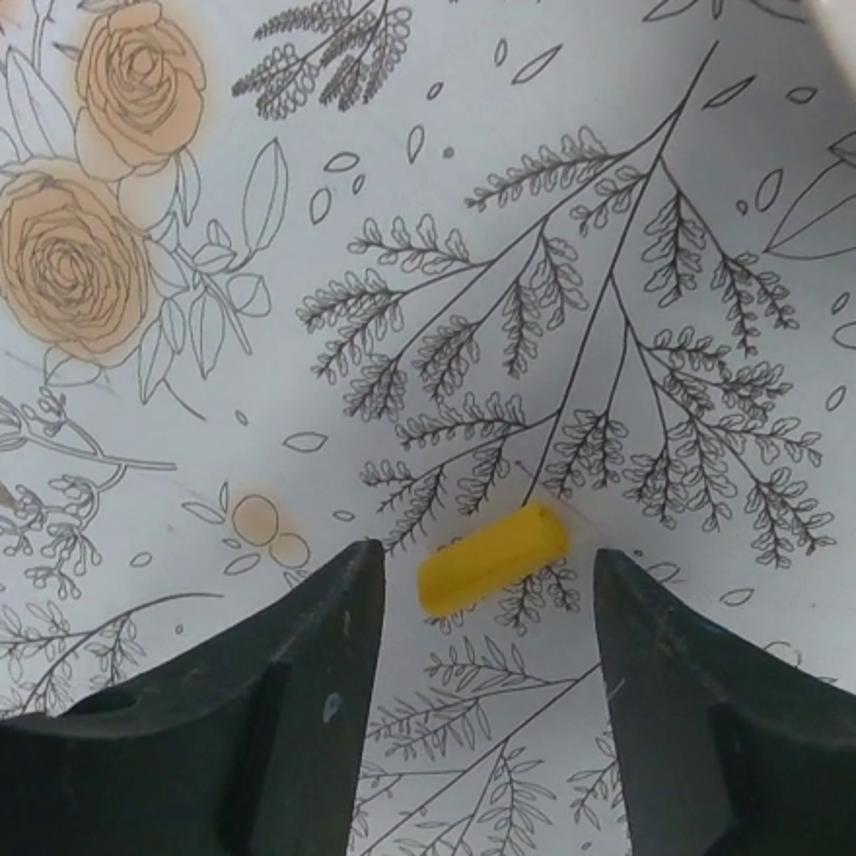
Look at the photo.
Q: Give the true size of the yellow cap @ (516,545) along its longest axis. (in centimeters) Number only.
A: 3.3
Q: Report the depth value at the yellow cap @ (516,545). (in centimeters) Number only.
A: 14.8
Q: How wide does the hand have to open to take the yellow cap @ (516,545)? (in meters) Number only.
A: 0.012
